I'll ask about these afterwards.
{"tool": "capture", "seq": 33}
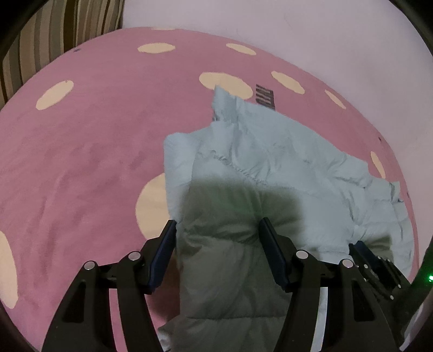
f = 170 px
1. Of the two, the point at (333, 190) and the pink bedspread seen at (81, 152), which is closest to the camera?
pink bedspread seen at (81, 152)
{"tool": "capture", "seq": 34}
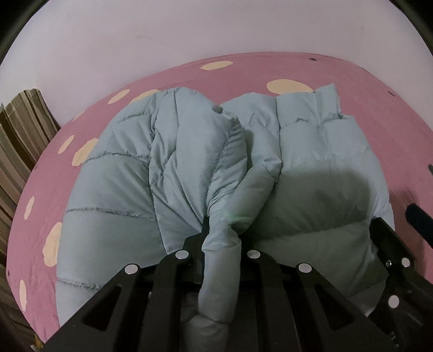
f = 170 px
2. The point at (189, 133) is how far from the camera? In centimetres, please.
12.3
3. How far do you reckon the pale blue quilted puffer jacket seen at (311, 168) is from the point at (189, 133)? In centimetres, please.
9.9
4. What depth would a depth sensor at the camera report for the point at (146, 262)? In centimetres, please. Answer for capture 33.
7.2
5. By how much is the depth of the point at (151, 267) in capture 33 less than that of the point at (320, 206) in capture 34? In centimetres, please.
3.8
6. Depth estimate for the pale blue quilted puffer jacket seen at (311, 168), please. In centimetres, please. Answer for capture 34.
11.6
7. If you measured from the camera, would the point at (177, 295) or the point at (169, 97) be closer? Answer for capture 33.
point at (177, 295)
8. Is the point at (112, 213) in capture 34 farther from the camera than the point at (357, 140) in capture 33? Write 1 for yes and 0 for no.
0
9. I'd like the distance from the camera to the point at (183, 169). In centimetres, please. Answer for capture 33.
14.8
